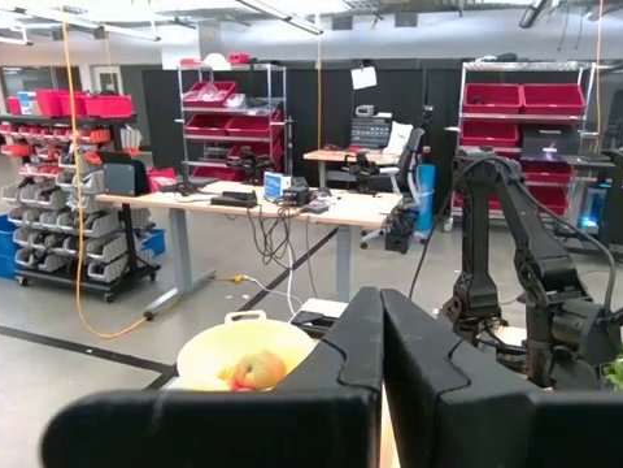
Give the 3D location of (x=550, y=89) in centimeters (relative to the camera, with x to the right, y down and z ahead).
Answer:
(231.7, -139.9, 388.4)

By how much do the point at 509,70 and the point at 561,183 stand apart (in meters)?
1.25

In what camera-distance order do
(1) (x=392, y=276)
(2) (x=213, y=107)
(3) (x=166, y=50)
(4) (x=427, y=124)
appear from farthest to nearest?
(3) (x=166, y=50) → (2) (x=213, y=107) → (4) (x=427, y=124) → (1) (x=392, y=276)

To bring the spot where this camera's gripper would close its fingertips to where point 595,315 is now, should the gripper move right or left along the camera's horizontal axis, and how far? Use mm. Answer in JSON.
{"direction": "right", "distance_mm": 350}

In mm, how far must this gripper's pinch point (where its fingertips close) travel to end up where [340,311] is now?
942

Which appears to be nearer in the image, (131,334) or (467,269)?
(467,269)

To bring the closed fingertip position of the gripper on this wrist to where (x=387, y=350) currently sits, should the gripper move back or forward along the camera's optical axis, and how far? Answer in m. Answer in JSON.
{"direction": "back", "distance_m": 0.021}

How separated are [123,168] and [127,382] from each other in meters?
1.24

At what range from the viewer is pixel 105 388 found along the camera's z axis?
2.10 metres

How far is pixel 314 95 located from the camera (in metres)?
5.07

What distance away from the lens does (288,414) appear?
0.04 metres

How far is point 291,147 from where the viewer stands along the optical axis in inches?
205.93

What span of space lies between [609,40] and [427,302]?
11.553 ft

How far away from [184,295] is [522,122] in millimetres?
3522

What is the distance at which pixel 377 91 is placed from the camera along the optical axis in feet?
15.80

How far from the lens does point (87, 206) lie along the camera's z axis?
2.77 meters

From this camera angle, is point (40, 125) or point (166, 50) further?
point (166, 50)

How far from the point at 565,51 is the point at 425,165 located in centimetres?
198.8

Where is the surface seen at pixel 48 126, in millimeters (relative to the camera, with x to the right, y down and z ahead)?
(-1687, -690, 2827)

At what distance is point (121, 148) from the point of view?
281.8 cm

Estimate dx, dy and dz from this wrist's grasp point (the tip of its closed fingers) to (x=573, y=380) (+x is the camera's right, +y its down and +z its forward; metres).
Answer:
(0.351, 0.186, 0.452)

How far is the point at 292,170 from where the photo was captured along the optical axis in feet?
17.38

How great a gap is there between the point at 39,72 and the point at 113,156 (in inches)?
156.62

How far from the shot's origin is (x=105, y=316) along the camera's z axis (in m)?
2.78

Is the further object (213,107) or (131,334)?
(213,107)

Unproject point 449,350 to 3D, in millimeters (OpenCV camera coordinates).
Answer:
(24, 20, 70)

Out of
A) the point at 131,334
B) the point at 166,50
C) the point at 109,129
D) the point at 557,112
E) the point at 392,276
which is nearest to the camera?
the point at 131,334
